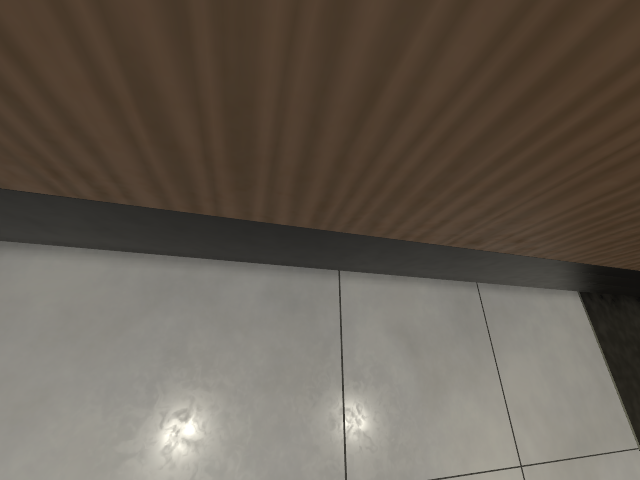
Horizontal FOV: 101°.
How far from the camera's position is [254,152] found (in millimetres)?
388

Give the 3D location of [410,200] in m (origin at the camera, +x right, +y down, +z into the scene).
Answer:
(0.174, -0.076, 0.510)

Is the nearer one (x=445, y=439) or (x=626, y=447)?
(x=445, y=439)

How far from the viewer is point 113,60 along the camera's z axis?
0.266m

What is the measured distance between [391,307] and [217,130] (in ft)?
2.629

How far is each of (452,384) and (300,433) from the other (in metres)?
0.531

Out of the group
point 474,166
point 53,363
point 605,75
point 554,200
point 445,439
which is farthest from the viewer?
point 445,439

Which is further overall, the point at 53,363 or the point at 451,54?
the point at 53,363

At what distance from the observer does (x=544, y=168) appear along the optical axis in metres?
0.423

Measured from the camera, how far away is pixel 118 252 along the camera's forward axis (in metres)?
0.753

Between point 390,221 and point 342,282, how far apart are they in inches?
15.27

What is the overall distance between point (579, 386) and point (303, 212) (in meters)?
1.326

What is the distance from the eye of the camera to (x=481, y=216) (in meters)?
0.569

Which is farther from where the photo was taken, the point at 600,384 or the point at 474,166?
the point at 600,384

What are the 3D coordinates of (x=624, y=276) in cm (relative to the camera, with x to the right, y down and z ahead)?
(116.3, 13.9, 101.3)

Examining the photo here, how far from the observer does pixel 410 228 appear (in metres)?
0.623

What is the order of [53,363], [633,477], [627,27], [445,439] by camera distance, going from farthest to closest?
1. [633,477]
2. [445,439]
3. [53,363]
4. [627,27]

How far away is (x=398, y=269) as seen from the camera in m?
0.922

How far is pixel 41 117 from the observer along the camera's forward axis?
0.330 metres

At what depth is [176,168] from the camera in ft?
1.379

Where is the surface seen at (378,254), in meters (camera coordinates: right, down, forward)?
(0.173, 0.043, 0.783)

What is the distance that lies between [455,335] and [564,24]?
0.951 m

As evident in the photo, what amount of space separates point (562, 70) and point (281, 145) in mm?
326
